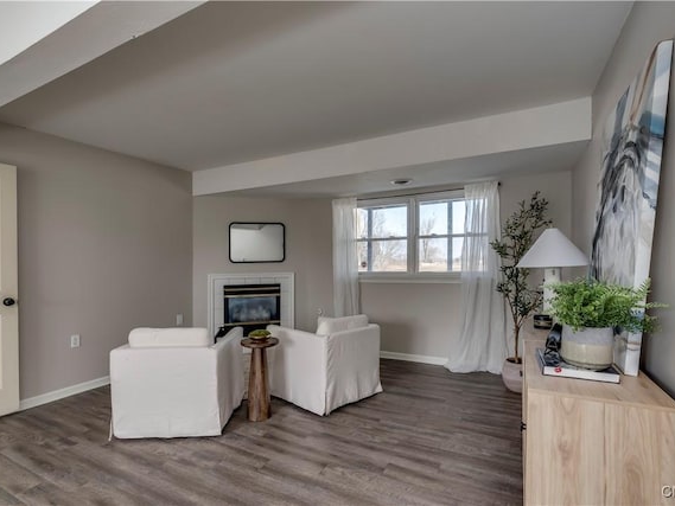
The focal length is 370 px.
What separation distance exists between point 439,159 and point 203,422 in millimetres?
2733

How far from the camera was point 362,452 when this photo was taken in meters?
2.40

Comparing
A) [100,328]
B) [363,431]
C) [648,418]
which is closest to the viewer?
[648,418]

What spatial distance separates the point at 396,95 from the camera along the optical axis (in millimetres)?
2589

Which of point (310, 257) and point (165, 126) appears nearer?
point (165, 126)

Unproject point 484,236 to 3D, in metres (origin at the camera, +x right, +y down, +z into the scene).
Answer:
(1.60, -0.18, 4.10)

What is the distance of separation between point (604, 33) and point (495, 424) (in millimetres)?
2564

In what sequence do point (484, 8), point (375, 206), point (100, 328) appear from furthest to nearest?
point (375, 206) → point (100, 328) → point (484, 8)

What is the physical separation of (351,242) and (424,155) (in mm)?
1878

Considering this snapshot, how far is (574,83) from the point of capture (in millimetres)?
2439

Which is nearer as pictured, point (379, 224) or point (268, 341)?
point (268, 341)

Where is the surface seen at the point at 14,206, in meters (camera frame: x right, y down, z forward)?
(-2.60, -0.37, 2.95)

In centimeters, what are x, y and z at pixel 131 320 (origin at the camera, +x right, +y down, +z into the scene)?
(-223, 73, 397)

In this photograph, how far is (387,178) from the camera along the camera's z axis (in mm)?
3808

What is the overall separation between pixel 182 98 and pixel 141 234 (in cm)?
204

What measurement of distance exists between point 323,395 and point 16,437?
2176 mm

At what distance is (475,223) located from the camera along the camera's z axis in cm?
413

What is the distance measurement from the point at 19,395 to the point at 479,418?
3.73 metres

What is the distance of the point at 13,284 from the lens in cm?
295

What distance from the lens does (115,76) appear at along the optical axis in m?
2.29

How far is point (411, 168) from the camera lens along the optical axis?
3435mm

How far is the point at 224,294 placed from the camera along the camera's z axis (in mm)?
4926

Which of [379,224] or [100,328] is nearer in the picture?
[100,328]
